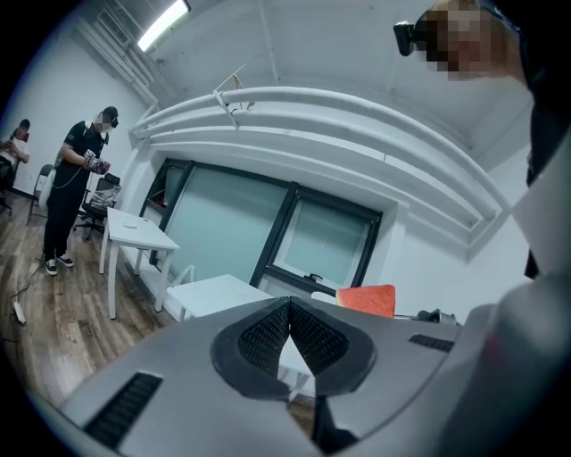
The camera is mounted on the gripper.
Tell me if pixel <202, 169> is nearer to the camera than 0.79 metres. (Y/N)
N.

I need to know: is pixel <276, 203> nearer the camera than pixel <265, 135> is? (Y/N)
N.

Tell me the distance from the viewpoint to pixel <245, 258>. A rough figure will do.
1.3 metres.

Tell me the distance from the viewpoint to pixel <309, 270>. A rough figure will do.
1.2 metres.

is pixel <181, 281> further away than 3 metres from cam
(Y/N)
N.

